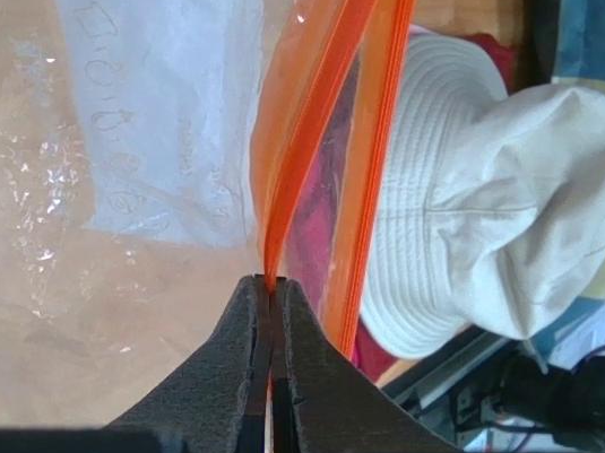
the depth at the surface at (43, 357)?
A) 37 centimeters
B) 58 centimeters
A)
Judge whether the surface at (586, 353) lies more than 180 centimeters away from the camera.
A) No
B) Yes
A)
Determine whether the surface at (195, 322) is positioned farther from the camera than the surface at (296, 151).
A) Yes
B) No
A)
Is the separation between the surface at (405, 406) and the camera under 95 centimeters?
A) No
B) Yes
B)
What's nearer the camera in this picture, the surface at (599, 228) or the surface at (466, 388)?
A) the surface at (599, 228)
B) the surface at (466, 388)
A)
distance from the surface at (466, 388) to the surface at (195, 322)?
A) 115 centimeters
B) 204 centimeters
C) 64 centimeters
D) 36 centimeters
D)
